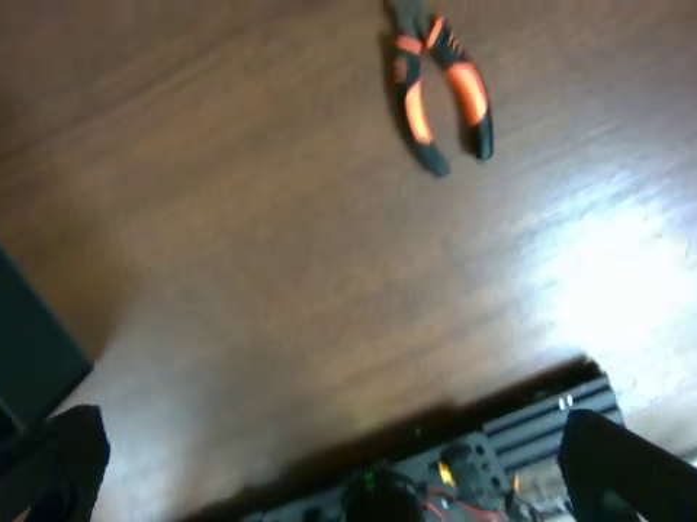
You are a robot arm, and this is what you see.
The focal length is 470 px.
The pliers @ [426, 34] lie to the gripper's right.
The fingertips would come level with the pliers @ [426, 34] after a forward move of 9.5 inches.
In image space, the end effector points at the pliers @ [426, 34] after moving up.
